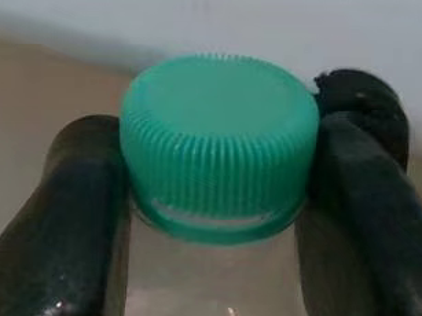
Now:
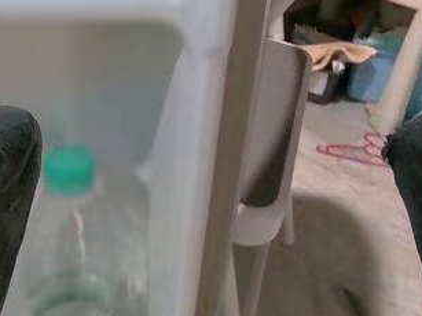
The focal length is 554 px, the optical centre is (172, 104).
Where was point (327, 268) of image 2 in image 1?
out of view
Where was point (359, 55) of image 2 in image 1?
out of view
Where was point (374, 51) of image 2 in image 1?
out of view
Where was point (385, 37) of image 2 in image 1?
out of view
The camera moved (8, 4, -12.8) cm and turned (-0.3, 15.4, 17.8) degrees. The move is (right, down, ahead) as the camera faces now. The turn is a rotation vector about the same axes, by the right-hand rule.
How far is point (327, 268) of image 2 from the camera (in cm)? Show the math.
In image 1: out of view, so can't triangulate
Estimated depth ≈ 94.6 cm
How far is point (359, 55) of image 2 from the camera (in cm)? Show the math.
In image 1: out of view, so can't triangulate
Estimated depth ≈ 135.8 cm
